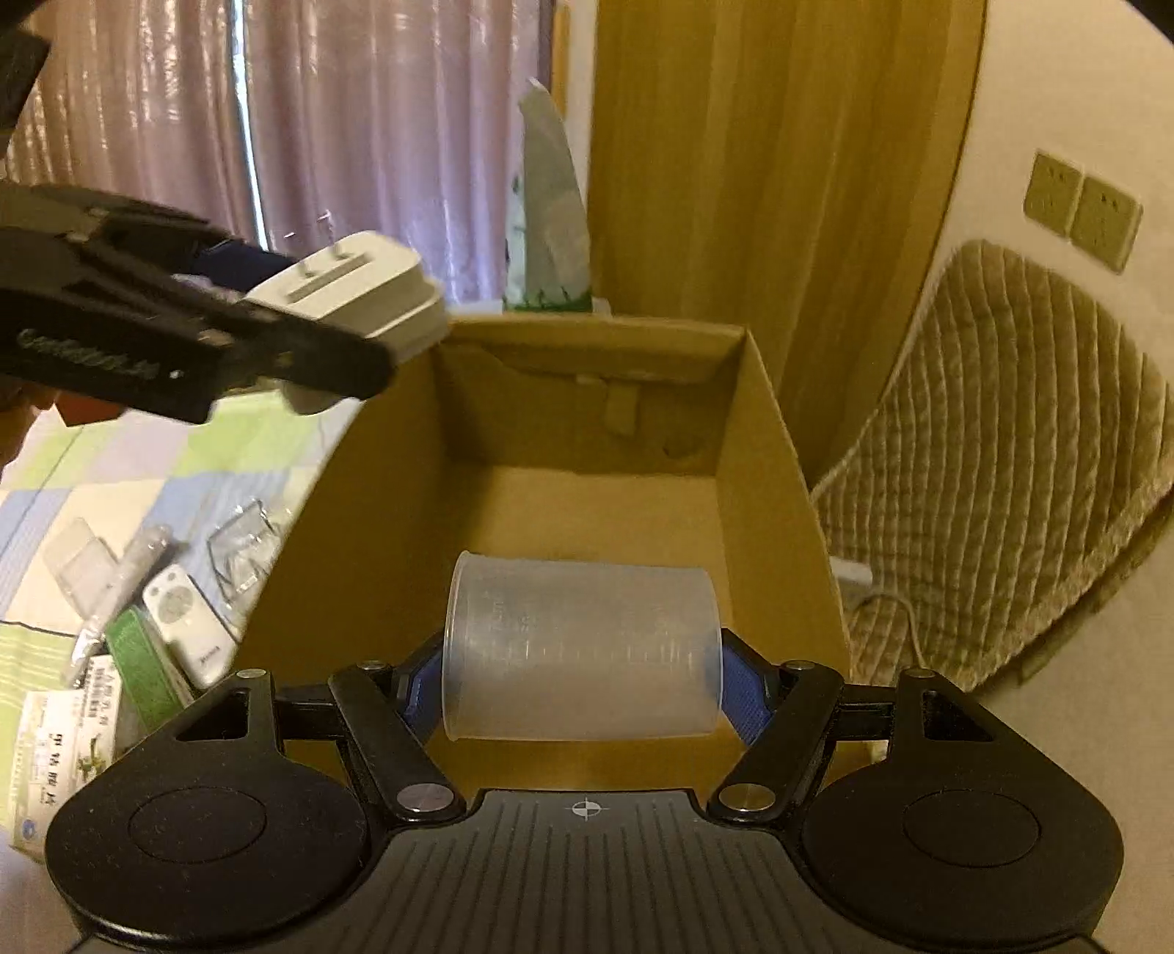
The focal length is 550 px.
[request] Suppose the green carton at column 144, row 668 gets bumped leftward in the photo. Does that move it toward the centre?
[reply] no
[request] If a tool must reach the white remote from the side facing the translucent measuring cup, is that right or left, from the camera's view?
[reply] right
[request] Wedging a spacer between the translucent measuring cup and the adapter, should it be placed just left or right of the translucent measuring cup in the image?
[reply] left
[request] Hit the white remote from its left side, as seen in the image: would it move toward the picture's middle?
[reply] yes
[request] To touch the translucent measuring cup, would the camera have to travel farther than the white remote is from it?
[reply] no
